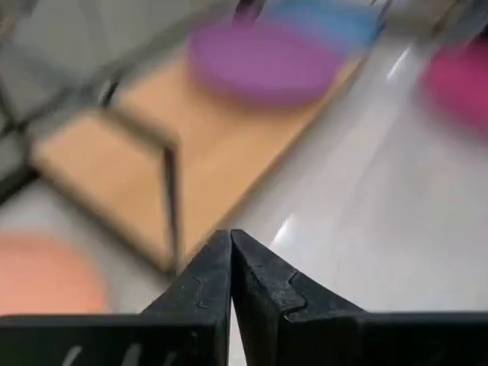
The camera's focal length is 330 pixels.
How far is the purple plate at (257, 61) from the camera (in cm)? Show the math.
True span ≈ 17.2 cm
Edge pixels: (190, 50), (335, 75)
Apparent span = sqrt((335 - 190)^2 + (75 - 50)^2) = 147 px
Depth = focal length * true span / apparent span = 330 * 17.2 / 147 = 38.6 cm
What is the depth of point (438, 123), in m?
0.396
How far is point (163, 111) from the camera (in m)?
0.344
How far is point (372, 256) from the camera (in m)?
0.303
